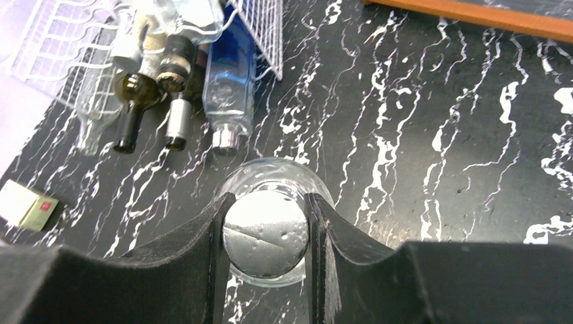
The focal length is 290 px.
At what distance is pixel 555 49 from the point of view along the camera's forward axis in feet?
1.04

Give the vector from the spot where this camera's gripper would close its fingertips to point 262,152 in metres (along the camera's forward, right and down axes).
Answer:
(0.248, -0.025, -0.035)

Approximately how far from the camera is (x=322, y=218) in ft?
0.34

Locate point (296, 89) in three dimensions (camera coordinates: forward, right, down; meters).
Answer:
(0.419, 0.013, -0.108)

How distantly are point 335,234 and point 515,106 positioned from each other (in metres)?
0.33

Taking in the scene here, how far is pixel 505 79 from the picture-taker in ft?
1.06

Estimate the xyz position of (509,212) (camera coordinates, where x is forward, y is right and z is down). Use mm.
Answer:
(276, 213, 46)

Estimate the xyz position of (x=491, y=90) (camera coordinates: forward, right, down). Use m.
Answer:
(0.325, 0.229, -0.084)

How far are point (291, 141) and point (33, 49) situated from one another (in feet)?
1.42

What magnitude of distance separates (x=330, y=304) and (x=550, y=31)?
39.3 cm

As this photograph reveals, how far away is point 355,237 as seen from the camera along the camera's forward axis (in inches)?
3.41

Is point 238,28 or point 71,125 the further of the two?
point 71,125

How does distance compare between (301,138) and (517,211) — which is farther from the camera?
(301,138)

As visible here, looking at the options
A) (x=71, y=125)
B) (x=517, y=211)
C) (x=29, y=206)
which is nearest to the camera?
(x=517, y=211)

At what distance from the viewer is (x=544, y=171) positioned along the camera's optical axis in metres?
0.28

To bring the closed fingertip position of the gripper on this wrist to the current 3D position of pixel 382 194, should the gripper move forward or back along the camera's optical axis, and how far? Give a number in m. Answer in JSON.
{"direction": "forward", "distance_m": 0.174}

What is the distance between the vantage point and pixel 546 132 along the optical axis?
0.29 m

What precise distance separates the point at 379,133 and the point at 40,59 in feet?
1.73

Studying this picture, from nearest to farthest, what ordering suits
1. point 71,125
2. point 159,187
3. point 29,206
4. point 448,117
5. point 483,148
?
point 483,148 < point 448,117 < point 159,187 < point 29,206 < point 71,125

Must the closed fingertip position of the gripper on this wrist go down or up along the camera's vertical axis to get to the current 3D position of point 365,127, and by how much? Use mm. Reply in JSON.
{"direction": "up", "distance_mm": 64}

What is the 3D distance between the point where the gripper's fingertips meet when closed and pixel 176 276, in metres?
0.09

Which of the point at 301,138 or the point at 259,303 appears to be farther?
the point at 301,138

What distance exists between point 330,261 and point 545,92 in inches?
14.25

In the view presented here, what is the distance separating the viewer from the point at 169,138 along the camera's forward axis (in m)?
0.39

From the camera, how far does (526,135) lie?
296 mm

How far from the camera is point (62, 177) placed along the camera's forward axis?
1.724 ft

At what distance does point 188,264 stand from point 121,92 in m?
0.47
